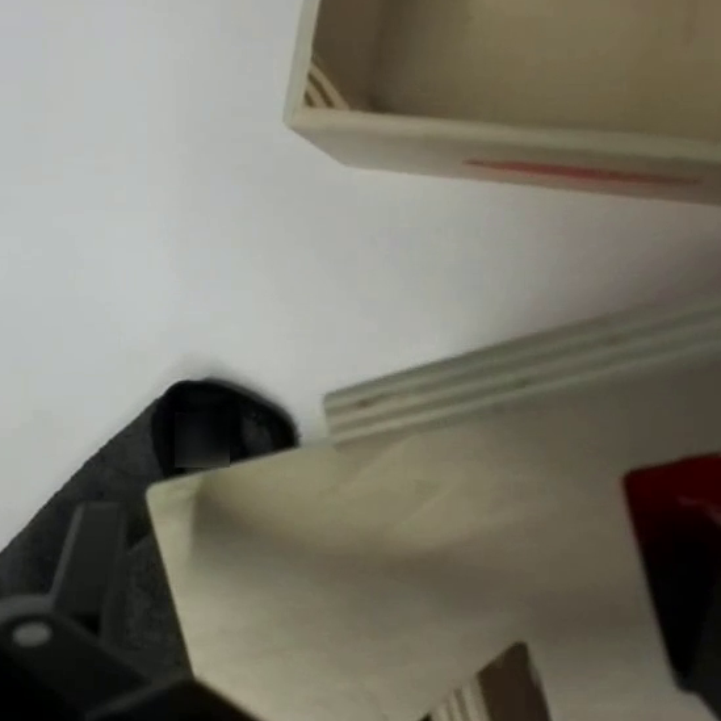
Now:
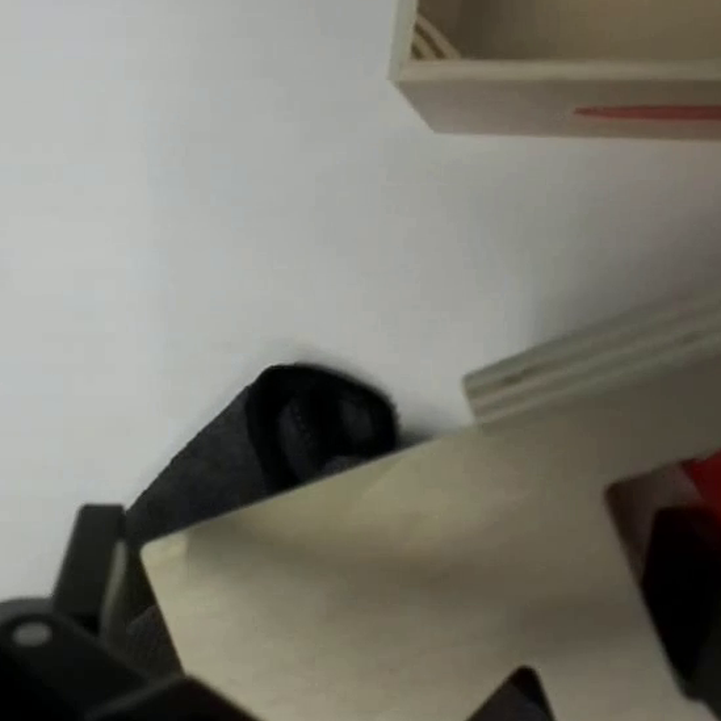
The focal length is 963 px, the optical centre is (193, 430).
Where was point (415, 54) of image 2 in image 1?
[307, 102]
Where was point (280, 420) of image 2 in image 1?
[181, 434]
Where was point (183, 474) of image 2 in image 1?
[92, 480]
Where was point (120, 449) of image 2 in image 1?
[43, 447]
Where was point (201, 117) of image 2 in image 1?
[130, 134]
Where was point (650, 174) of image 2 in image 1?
[542, 220]
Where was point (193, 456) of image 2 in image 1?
[104, 461]
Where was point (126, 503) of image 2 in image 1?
[44, 500]
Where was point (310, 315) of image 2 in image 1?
[223, 332]
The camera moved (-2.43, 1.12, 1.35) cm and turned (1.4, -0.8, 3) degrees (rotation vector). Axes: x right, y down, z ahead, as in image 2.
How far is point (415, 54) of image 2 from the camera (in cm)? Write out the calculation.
In image 1: (307, 102)
Lens distortion: small
With the camera's turn undone = (307, 102) rotated by (-1.4, 0.8, -3) degrees = (303, 122)
Disparity in x = 303 - 415 = -112 px
Pixels from centre = 303 - 193 = 110 px
Depth = (focal length * move right - pixels from centre * move ahead) / disparity = (963 * (-2.43) - 110 * 1.35) / (-112) = (-2340.09 - 148.5) / (-112) = -2488.59 / (-112) = 22.2 cm
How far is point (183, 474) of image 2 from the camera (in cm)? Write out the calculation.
In image 1: (92, 480)
Lens distortion: small
With the camera's turn undone = (92, 480) rotated by (-1.4, 0.8, -3) degrees = (109, 508)
Disparity in x = 109 - 183 = -74 px
Pixels from centre = 109 - 193 = -84 px
Depth = (focal length * move right - pixels from centre * move ahead) / disparity = (963 * (-2.43) - (-84) * 1.35) / (-74) = (-2340.09 - (-113.4)) / (-74) = -2226.69 / (-74) = 30.1 cm
